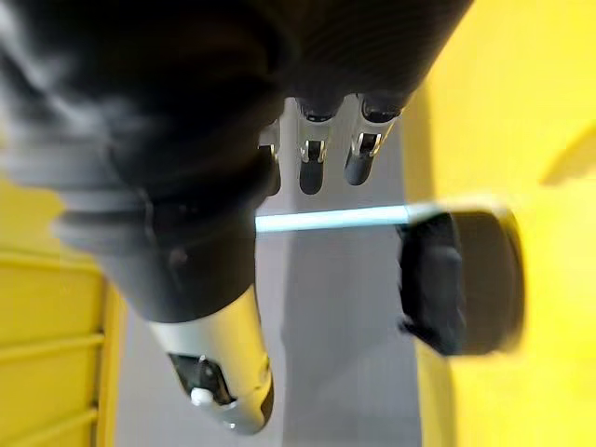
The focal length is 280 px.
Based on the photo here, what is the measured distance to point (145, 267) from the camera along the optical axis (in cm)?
6.8

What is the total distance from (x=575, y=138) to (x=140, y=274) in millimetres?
270

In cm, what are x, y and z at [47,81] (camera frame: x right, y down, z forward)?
(-3.6, -2.2, 4.0)

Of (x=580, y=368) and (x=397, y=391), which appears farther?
(x=397, y=391)

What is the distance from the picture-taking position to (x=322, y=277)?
849 mm

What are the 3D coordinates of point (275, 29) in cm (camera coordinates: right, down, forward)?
(-0.3, -3.5, 4.8)

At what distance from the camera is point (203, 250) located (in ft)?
0.223

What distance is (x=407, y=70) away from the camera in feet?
0.220

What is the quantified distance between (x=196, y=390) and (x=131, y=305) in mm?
45

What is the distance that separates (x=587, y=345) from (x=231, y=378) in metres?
0.244

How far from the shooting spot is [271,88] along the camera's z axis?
5.6 cm

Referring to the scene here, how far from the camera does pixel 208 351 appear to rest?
95 mm

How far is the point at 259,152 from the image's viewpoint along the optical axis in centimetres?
6.5

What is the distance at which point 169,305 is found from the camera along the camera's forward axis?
0.079 m

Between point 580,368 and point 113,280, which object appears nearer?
point 113,280

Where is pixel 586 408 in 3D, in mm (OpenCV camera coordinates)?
(207, 123, 189)

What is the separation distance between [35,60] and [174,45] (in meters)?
0.019

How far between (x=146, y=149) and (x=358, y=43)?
0.156ft

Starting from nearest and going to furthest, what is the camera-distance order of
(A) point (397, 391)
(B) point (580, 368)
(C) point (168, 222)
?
(C) point (168, 222) → (B) point (580, 368) → (A) point (397, 391)

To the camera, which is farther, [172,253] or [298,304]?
[298,304]

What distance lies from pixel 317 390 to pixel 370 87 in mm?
867

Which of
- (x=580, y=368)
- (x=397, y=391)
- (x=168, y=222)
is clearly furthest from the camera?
(x=397, y=391)

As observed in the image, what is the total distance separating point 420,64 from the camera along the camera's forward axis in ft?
0.220
